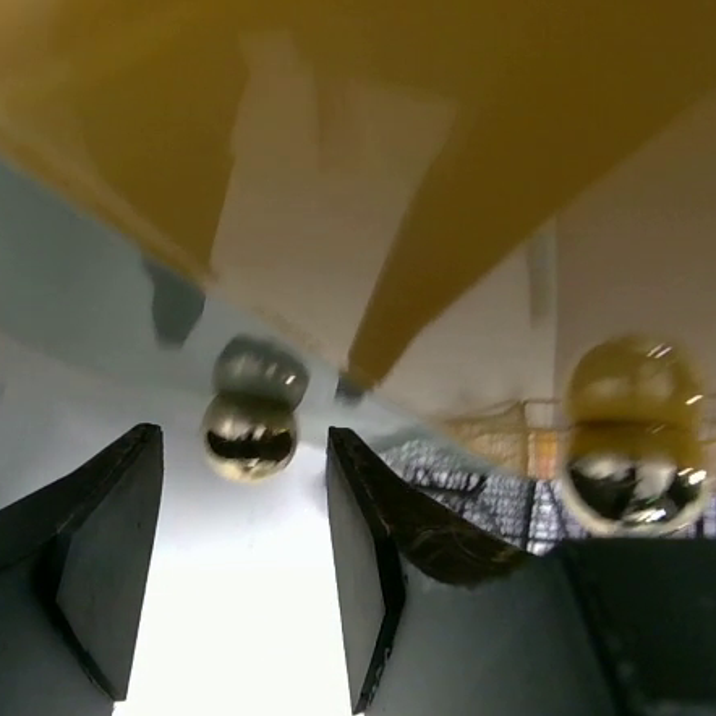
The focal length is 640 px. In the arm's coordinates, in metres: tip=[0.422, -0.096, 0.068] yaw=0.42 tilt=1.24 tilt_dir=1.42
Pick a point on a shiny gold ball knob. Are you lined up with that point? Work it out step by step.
Shiny gold ball knob: pixel (250, 434)
Where the gripper would land, going straight down: (242, 440)
Error right in the image ≈ -0.001 m
Error up in the image ≈ 0.002 m
Image right, in the arm's axes = (cos(yaw), sin(yaw)) = (cos(0.42), sin(0.42)) = (0.913, 0.408)
Image up, in the arm's axes = (-sin(yaw), cos(yaw)) = (-0.408, 0.913)
Move = error right × image right + error up × image up = -0.001 × (0.913, 0.408) + 0.002 × (-0.408, 0.913) = (-0.002, 0.001) m
Goal = tip + move = (0.422, -0.096) + (-0.002, 0.001) = (0.420, -0.095) m
Distance to move = √((-0.002)² + 0.001²) = 0.002 m
Lined up (within 0.02 m)? 0.002 < 0.02, so yes
